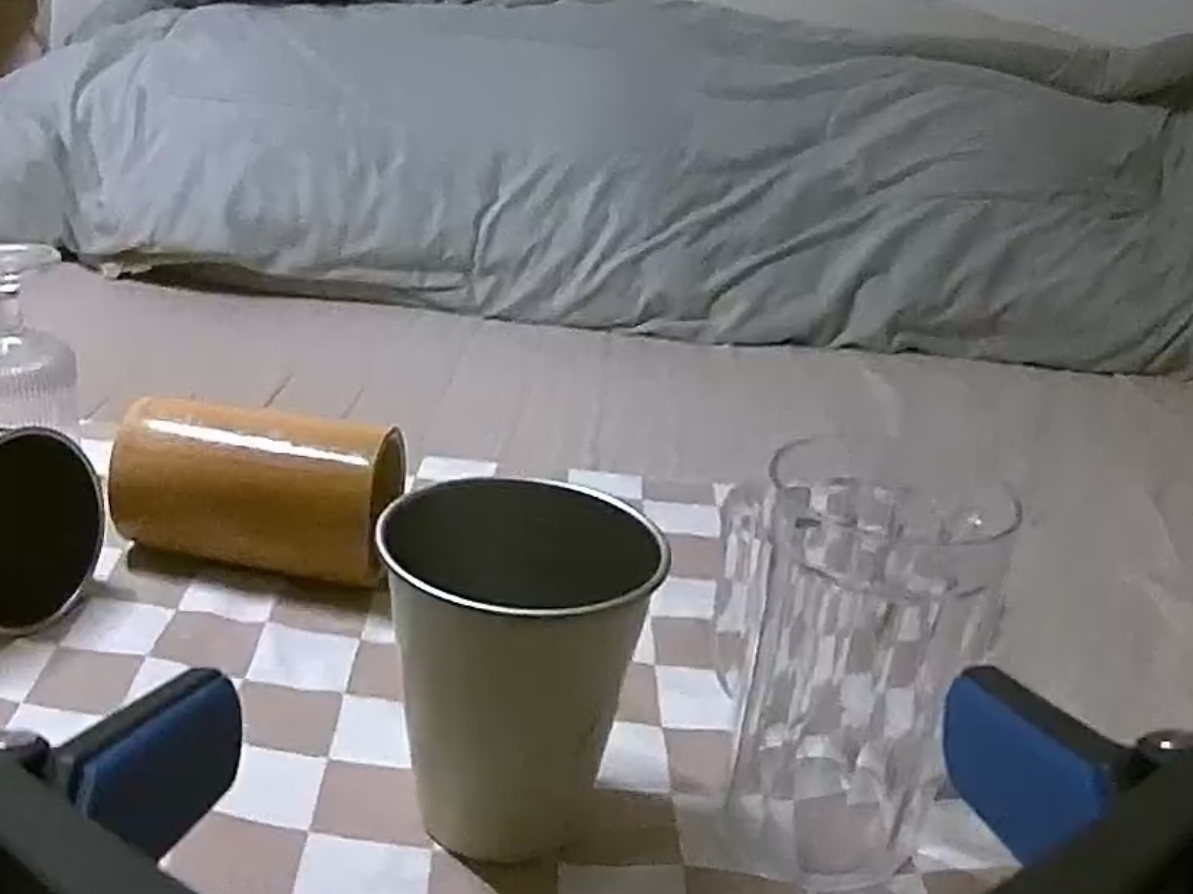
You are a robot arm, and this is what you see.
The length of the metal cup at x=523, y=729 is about 115 mm.
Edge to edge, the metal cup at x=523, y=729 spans 66 mm.
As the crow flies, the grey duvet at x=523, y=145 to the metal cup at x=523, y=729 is 936 mm.
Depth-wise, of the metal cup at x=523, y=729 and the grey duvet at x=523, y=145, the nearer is the metal cup.
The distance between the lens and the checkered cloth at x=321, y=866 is 307 mm.
